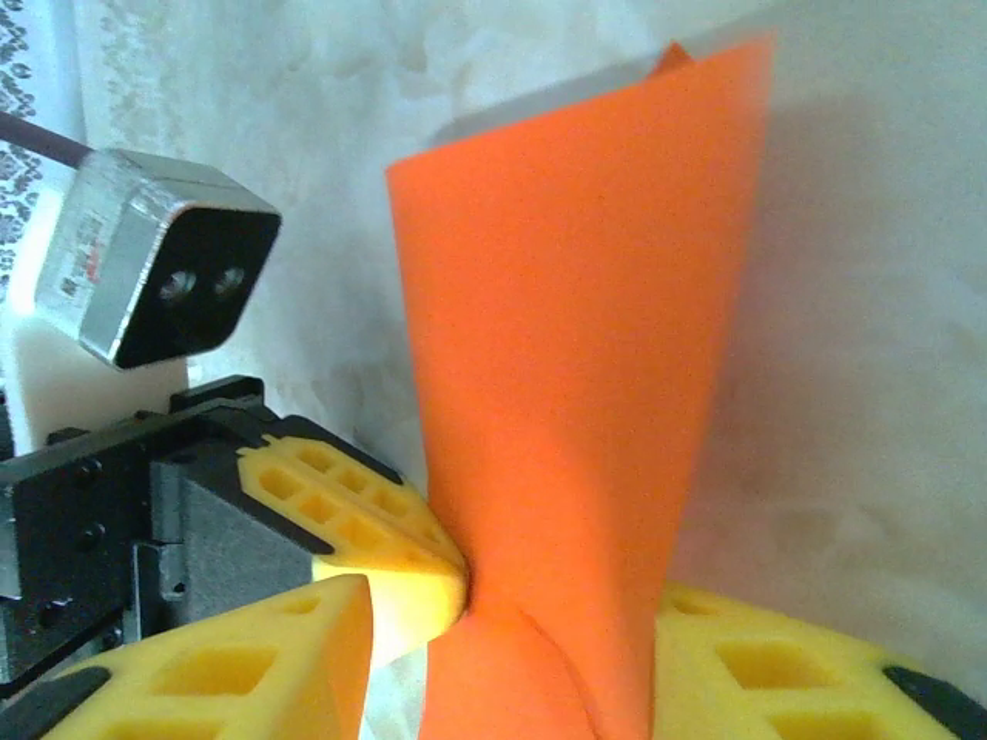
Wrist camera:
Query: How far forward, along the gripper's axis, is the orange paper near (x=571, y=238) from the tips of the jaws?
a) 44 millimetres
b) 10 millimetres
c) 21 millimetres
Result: a) 44 millimetres
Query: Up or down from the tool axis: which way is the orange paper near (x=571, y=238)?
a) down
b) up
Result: b) up
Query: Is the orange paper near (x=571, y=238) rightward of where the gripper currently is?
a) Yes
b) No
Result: a) Yes
